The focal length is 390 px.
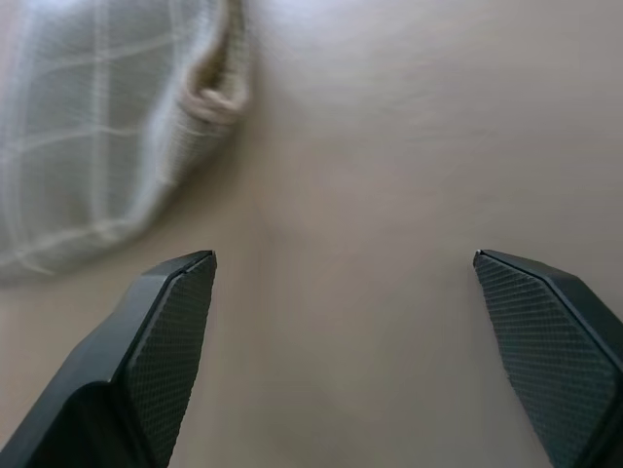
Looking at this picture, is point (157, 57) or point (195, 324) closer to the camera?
point (195, 324)

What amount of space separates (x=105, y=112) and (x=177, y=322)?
11.4 centimetres

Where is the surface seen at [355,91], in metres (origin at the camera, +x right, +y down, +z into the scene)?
(0.015, -0.049, 0.128)

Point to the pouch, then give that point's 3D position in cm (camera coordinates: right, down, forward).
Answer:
[107, 127], at (-7.9, -4.3, 14.8)

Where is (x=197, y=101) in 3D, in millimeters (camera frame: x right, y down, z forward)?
(-36, -43, 121)

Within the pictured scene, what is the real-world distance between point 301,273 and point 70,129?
115mm

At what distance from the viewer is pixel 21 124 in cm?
16.0

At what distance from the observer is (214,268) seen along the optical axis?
3.82 inches

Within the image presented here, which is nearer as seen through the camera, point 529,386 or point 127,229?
point 529,386

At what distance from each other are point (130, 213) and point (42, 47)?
0.12m

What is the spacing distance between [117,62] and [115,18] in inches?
1.46

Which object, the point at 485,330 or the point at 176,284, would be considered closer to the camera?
the point at 176,284

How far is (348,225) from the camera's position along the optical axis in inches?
4.47

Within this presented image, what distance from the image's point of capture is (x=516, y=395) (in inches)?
3.40

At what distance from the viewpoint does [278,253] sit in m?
0.11

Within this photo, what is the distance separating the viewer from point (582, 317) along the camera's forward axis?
6.5cm

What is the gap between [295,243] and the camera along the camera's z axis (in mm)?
114

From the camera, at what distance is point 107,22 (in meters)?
0.18
